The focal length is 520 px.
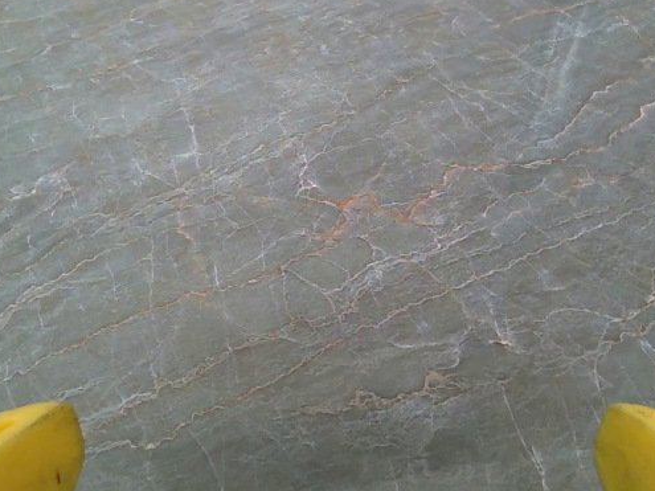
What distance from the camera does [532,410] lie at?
6.19 inches

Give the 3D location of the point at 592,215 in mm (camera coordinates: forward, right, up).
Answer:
(202, 105, 12)

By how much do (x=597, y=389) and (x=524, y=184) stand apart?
90mm

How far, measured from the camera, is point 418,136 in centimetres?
23.9

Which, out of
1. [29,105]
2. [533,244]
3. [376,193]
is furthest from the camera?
[29,105]

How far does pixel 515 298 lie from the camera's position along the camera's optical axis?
182mm

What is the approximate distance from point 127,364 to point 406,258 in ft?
0.350

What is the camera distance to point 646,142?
225 mm

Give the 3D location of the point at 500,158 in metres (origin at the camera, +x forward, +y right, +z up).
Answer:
(0.226, 0.077, 0.039)

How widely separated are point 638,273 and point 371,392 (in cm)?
10.7

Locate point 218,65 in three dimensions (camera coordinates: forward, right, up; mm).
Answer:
(290, -61, 102)

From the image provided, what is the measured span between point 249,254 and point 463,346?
88mm

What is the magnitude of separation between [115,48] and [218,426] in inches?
9.80

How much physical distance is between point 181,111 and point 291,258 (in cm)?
11.6

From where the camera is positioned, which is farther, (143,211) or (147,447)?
(143,211)

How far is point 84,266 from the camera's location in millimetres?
207

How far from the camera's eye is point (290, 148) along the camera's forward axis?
241 millimetres

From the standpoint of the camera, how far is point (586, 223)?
0.656 feet

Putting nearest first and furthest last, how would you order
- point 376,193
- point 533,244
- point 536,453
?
point 536,453, point 533,244, point 376,193

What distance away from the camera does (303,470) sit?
15.3cm

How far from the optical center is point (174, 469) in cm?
15.6

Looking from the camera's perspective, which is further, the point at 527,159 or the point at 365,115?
the point at 365,115
